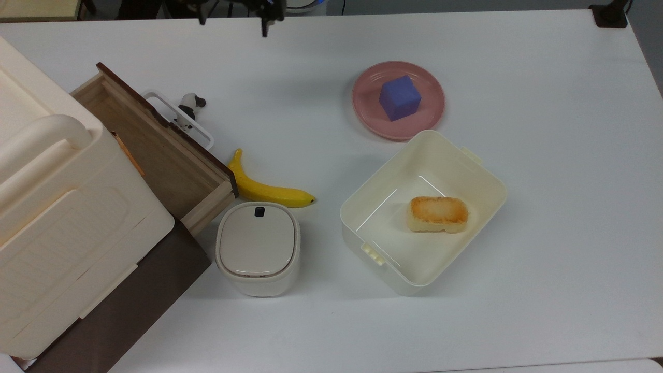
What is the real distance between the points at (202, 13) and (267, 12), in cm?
9.9
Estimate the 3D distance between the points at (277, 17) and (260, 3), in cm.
2.9
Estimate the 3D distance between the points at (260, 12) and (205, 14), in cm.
10.0
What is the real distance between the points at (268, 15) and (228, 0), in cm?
5.7
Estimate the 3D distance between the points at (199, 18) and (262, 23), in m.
0.094
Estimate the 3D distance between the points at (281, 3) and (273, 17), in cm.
3.2
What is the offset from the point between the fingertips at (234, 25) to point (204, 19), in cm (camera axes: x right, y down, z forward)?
-4.3, -0.6, -0.7
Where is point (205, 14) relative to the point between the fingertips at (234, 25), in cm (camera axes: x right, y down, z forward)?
-4.1, -1.3, -0.8
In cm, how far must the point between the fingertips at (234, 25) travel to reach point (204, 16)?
4.4
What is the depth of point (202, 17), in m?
0.669
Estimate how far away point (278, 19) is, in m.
0.639
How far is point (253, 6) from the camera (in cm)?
61.8
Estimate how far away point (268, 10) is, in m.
0.641
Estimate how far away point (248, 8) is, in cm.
62.3
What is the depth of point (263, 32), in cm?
67.3
